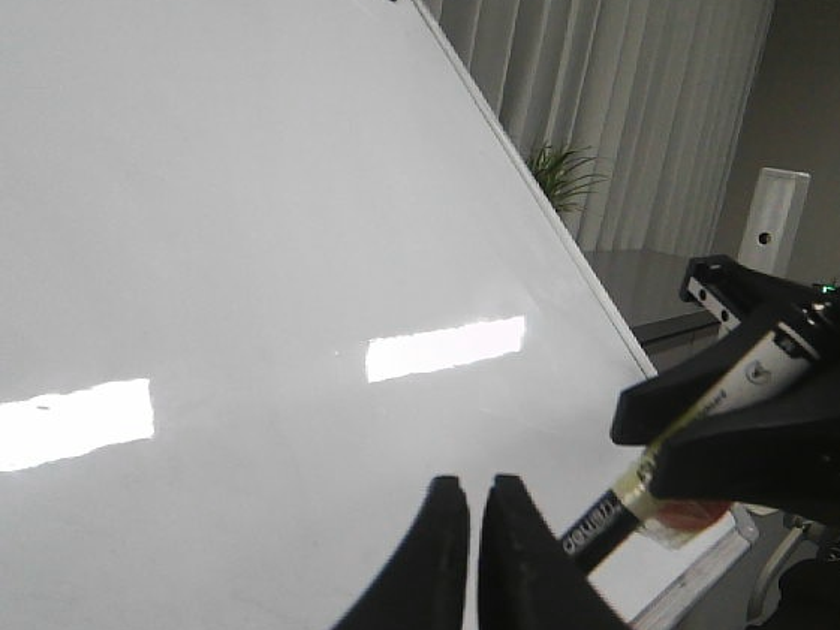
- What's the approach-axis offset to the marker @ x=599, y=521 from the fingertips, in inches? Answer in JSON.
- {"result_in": 3.6}
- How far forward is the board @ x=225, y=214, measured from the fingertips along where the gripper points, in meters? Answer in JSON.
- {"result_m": 0.305}
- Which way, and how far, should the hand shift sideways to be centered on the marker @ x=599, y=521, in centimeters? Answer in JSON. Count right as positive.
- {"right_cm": 3.8}
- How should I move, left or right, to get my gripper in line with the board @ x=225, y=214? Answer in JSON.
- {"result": "left"}
